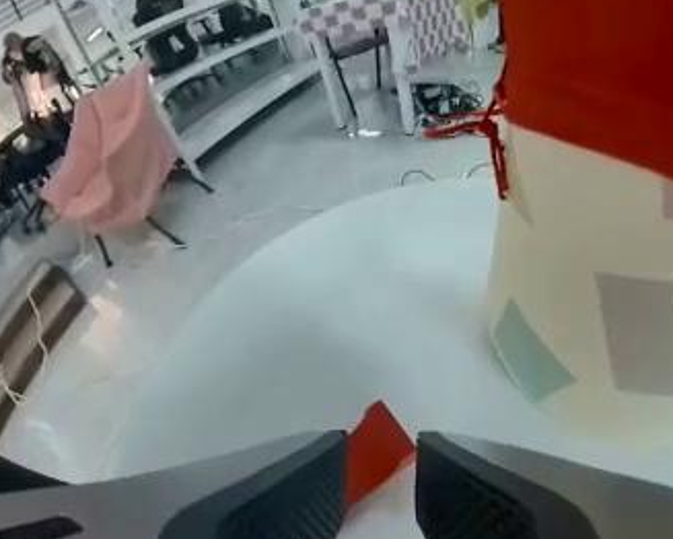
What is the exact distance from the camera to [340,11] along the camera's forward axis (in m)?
1.290

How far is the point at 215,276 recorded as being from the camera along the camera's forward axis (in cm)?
133.3

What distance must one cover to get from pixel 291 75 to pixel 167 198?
63.87 inches

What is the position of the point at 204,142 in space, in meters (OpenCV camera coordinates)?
(-0.920, -0.865, 2.019)

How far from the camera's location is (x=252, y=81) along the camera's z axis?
285.3 centimetres

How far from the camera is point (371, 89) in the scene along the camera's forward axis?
7.548ft

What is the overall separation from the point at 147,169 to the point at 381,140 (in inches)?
48.33

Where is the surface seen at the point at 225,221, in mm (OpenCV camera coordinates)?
(-581, -251, 1594)

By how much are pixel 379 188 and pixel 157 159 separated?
3.600 ft

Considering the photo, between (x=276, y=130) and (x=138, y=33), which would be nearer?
(x=138, y=33)

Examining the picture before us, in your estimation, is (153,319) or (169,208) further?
(169,208)

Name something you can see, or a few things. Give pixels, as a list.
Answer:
- block [379,435]
- container [657,303]

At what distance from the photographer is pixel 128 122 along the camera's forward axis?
4.199ft

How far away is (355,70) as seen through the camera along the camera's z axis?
2.745 m

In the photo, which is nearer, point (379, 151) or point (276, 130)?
point (379, 151)

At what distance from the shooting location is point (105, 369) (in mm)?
1176

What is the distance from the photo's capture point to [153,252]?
1614 millimetres

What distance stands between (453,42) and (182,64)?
244.9 cm
